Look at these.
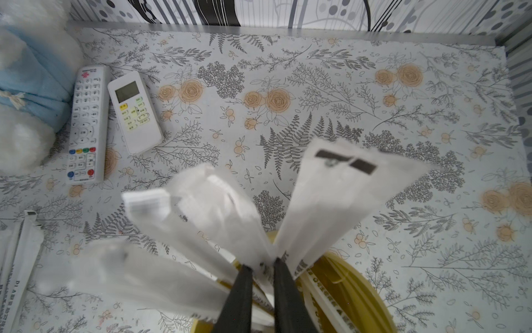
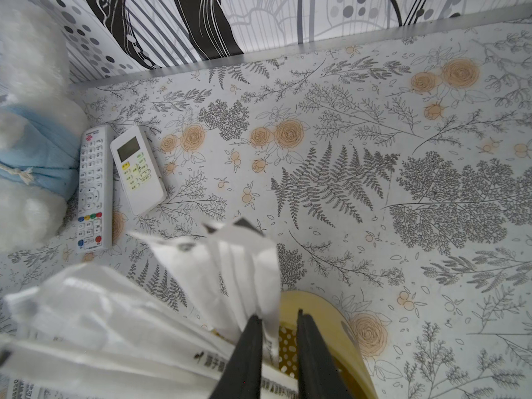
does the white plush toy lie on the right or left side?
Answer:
left
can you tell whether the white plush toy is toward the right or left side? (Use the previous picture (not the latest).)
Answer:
left
